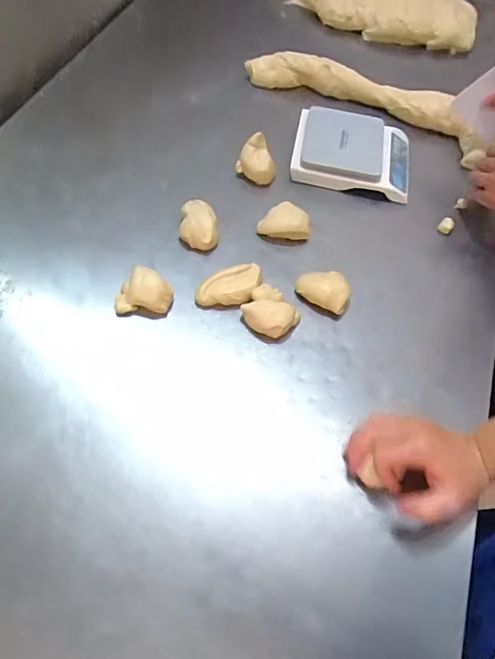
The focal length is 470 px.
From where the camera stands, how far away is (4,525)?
1.539 ft

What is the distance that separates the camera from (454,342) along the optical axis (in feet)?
1.964

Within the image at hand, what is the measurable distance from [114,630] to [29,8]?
3.282ft

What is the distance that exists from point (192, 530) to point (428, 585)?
0.237m

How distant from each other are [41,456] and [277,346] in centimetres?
29.2

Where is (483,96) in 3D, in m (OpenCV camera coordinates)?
(0.339, -0.336, 0.678)

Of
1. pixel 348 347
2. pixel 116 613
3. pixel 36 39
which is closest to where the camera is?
pixel 116 613

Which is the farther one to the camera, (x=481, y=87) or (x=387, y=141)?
(x=387, y=141)

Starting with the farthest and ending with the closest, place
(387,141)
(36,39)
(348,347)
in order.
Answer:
(36,39) → (387,141) → (348,347)

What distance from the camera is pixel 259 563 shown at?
46.0 centimetres

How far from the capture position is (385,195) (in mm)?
713

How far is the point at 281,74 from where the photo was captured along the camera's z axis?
824 mm

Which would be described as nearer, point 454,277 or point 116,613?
point 116,613

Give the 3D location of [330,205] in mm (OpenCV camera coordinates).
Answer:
(124, -186, 703)

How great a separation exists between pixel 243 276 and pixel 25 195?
0.345 m

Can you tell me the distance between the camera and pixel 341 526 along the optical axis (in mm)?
489

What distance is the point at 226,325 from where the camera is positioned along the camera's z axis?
58.7 centimetres

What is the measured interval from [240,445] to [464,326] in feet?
1.082

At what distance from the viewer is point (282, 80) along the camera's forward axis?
831 millimetres

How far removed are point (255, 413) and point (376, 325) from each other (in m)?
0.197

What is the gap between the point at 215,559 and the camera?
45.7 centimetres

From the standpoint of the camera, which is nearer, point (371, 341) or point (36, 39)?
point (371, 341)

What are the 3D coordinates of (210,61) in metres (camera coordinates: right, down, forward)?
(-0.065, -0.474, 0.833)
